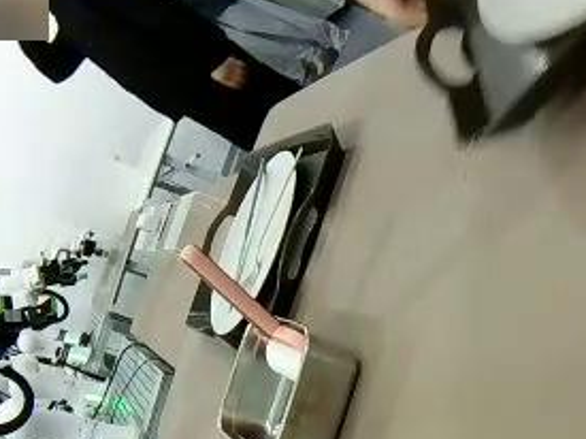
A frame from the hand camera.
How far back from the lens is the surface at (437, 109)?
Seen from the camera, the surface at (437, 109) lies at a depth of 702 mm.
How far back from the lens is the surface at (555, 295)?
Seen from the camera, the surface at (555, 295) lies at a depth of 446 mm.
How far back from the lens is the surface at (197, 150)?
Seen from the camera, the surface at (197, 150) lies at a depth of 4792 mm.
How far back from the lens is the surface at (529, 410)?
Seen from the camera, the surface at (529, 410) lies at a depth of 426 mm.
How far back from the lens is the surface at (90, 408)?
Seen from the camera, the surface at (90, 408) lies at a depth of 3003 mm.
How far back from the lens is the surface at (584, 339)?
Seen from the camera, the surface at (584, 339) lies at a depth of 406 mm.
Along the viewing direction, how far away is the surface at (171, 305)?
The surface at (171, 305) is at a depth of 2483 mm.
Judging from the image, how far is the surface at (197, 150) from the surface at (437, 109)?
Measured in 3D, the distance from the surface at (197, 150) to the surface at (437, 109) is 4168 mm.
